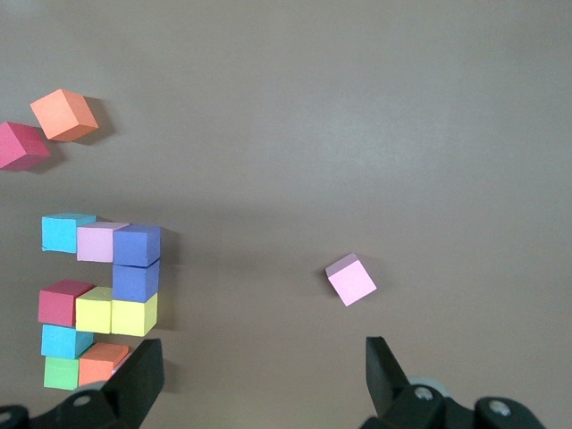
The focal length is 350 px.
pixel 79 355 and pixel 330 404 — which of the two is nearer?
pixel 79 355

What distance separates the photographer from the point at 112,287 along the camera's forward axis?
0.65m

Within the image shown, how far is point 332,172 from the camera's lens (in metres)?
0.61

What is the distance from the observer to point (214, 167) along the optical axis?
62.0cm

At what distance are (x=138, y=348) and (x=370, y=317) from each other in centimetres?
56.7

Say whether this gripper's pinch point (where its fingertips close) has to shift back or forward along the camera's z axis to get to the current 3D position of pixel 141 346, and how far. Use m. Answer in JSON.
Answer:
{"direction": "back", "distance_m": 0.027}

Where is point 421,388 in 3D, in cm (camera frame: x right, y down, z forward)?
(4.0, 5.2, 10.4)

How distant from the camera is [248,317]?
0.65 metres

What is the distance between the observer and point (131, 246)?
57.8 centimetres

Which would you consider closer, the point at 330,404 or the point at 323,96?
the point at 323,96

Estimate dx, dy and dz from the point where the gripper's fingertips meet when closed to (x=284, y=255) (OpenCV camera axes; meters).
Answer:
(0.005, 0.012, 0.472)

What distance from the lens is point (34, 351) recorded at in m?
0.68

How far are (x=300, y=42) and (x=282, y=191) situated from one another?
0.843 feet

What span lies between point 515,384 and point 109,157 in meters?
0.87

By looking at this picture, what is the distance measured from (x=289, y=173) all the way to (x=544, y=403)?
2.142ft

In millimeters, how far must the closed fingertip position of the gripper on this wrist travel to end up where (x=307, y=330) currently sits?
516

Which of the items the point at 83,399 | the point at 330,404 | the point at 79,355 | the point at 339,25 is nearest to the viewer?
the point at 83,399

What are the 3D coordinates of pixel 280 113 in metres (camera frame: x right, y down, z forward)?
(-0.014, -0.178, 0.604)

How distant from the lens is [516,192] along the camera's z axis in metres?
0.61

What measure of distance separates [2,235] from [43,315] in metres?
0.18

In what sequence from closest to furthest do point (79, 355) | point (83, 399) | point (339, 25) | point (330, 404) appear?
point (83, 399) < point (339, 25) < point (79, 355) < point (330, 404)

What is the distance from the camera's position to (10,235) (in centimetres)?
64.8

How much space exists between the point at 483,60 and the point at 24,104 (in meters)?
0.81

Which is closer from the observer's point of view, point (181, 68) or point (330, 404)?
point (181, 68)

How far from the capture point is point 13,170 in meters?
0.60

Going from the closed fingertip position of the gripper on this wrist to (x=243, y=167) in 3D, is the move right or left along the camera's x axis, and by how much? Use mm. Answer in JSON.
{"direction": "left", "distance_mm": 68}

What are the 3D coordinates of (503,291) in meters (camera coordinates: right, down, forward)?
(0.396, 0.139, 0.630)
